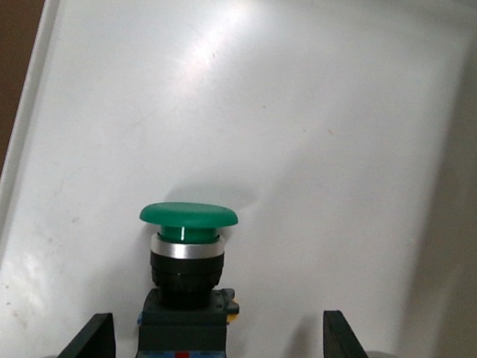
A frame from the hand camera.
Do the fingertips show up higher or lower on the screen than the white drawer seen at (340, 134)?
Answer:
lower
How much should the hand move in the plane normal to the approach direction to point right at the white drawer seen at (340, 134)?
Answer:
0.058m right; 0.085m up
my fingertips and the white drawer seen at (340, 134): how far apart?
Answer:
around 0.104m
